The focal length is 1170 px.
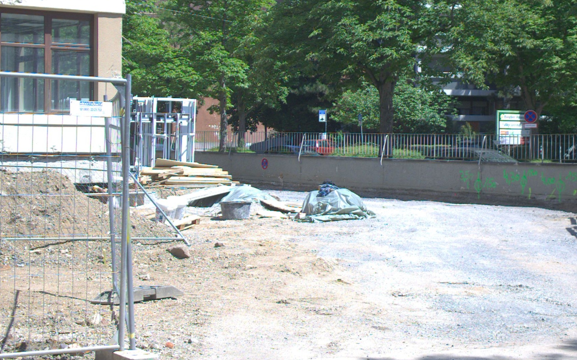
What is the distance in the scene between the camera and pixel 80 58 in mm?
29149

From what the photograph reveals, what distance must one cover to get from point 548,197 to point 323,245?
13289 millimetres

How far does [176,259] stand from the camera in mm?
15545

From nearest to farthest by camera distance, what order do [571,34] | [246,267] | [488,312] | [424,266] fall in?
[488,312]
[246,267]
[424,266]
[571,34]

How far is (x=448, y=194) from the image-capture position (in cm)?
3323

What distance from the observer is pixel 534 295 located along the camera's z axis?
1327cm

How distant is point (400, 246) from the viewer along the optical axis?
18.5 metres

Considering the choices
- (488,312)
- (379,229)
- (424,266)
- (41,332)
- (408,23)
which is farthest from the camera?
(408,23)

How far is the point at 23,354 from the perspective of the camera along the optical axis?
8.66 metres

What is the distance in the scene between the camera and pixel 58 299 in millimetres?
11554

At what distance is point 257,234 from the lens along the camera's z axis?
19.9 meters

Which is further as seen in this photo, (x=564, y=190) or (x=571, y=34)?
(x=571, y=34)

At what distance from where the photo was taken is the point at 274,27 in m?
39.4

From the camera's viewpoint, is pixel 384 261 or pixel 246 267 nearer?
pixel 246 267

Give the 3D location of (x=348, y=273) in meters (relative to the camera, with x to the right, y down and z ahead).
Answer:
(0.75, 1.16, 14.69)

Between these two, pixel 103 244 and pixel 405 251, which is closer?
pixel 103 244

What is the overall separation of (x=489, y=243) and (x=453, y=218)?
18.7ft

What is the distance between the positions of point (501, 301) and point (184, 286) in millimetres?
3441

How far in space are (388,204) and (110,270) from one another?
17.3m

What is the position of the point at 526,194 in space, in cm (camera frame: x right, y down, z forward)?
(629, 37, 3083)

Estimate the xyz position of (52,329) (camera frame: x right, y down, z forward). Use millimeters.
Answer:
(-1960, 1236, 9751)

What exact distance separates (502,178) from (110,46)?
10966 millimetres

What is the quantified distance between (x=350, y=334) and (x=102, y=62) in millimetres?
20706
